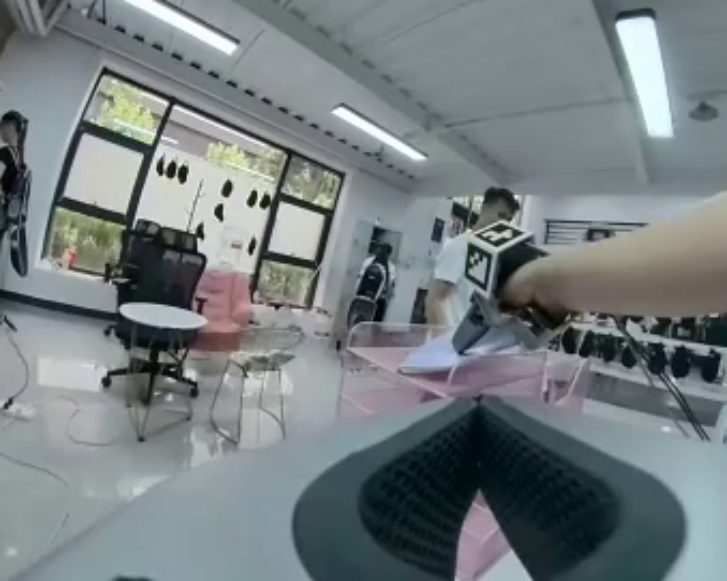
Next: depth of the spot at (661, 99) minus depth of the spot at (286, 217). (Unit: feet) -11.9 feet
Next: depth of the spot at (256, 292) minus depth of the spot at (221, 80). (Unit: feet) 4.0 feet
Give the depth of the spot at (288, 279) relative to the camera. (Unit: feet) 16.3 feet
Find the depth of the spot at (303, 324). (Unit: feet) 14.8 feet
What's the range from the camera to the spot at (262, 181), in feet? 14.7 feet
